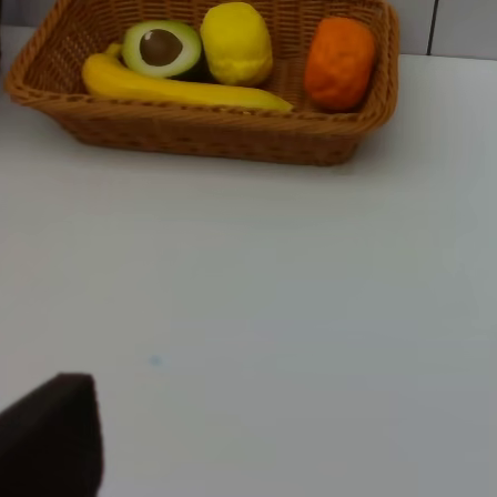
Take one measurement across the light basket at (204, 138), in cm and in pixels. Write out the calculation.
Physical span ≈ 29.5 cm
Opposite edges: (18, 54), (397, 84)
Apparent span = sqrt((397 - 18)^2 + (84 - 54)^2) = 380 px
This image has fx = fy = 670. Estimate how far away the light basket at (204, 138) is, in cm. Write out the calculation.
Depth = focal length * physical span / apparent span = 670 * 29.5 / 380 = 52.0 cm
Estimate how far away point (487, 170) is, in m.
0.566
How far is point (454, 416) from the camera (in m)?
0.408
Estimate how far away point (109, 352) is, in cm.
42.9
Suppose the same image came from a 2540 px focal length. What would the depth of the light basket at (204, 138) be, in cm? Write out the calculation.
Depth = focal length * physical span / apparent span = 2540 * 29.5 / 380 = 197.2 cm
